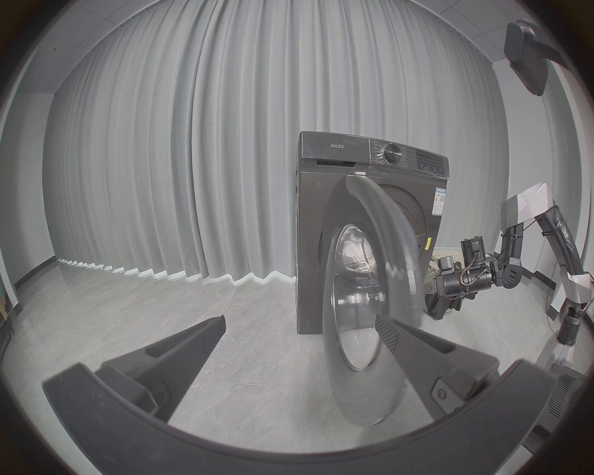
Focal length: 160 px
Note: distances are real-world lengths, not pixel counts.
### What's the distance between the point at (199, 220) and the point at (276, 370)?
37.9 inches.

### quick q: the point at (199, 220) farther from cam than the point at (276, 370)? Reply YES or NO.
YES.

### From where this photo was taken, how far away is the point at (206, 106)?
29.5 inches.

### Which is the more faraway one, the point at (207, 269) or the point at (301, 328)?
The point at (207, 269).

### What's the depth of the point at (195, 118) in this frame?
29.3 inches.

### how far away is the point at (290, 325) from the camera in this shot
30.3 inches.

